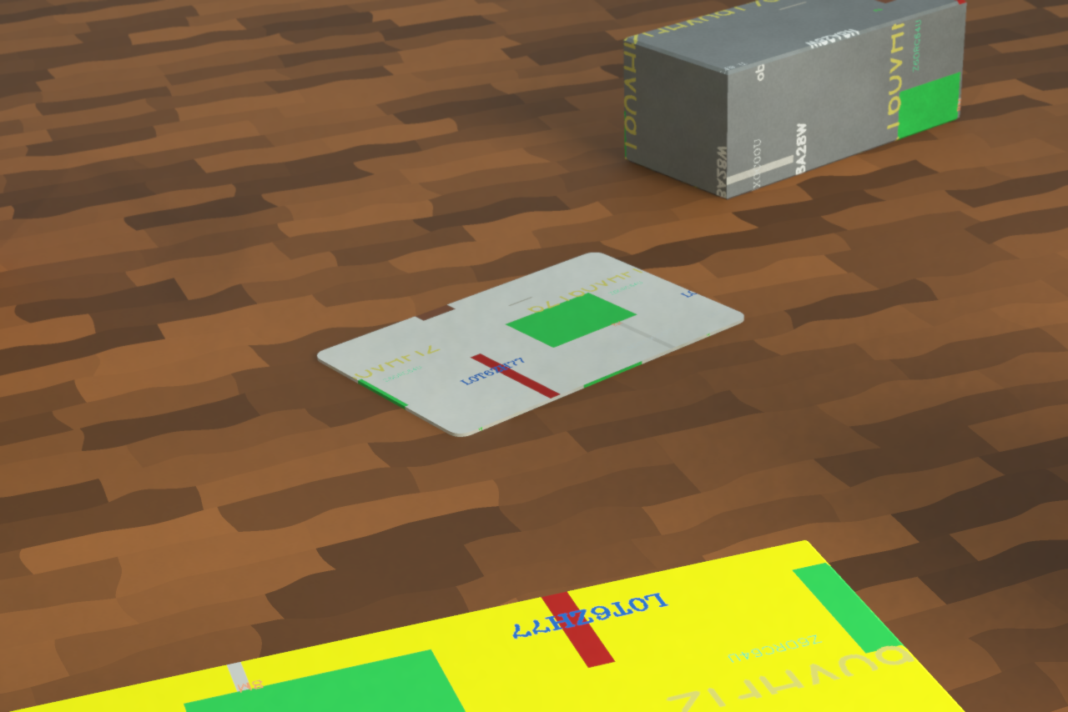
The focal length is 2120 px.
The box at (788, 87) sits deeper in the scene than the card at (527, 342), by eight centimetres.
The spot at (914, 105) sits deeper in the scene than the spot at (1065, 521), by nineteen centimetres.
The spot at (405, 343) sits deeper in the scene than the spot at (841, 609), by twenty-one centimetres.
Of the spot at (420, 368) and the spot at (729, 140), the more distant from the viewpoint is the spot at (729, 140).
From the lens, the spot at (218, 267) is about fifty-three centimetres away.
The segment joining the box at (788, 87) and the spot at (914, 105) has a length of five centimetres.
